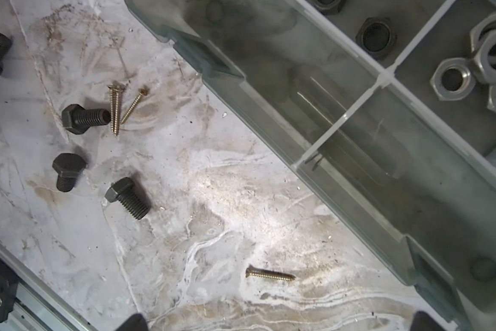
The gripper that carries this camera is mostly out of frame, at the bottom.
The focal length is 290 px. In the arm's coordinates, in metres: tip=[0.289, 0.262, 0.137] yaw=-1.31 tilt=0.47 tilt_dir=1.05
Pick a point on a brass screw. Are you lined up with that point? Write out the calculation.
Brass screw: pixel (252, 272)
Spot straight below the gripper: (334, 216)
Error right in the image ≈ -0.064 m
Error up in the image ≈ -0.048 m
Image right, in the arm's axes = (cos(yaw), sin(yaw)) = (cos(-1.31), sin(-1.31)) = (0.258, -0.966)
Image up, in the arm's axes = (-sin(yaw), cos(yaw)) = (0.966, 0.258)
Move = error right * image right + error up * image up = -0.064 * (0.258, -0.966) + (-0.048) * (0.966, 0.258) = (-0.063, 0.049) m
New position = tip + move = (0.289, 0.262) + (-0.063, 0.049) = (0.226, 0.311) m
Length of the move = sqrt((-0.063)^2 + 0.049^2) = 0.080 m
Lined up (within 0.02 m)? 0.080 >= 0.02, so no
